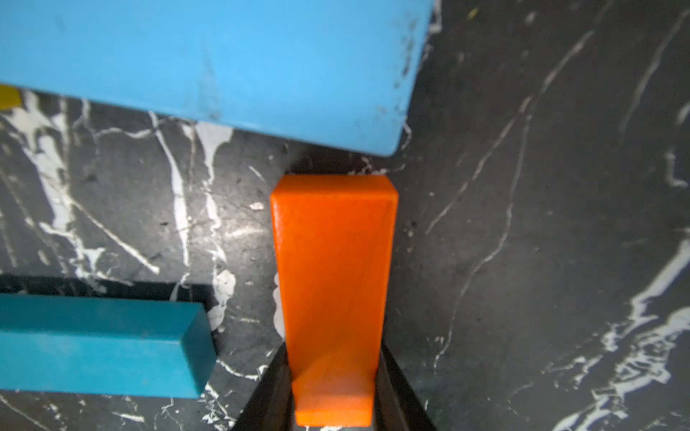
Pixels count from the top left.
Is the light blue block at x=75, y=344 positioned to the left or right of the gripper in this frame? I'd say left.
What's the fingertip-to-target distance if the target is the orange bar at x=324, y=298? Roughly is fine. approx 4 centimeters
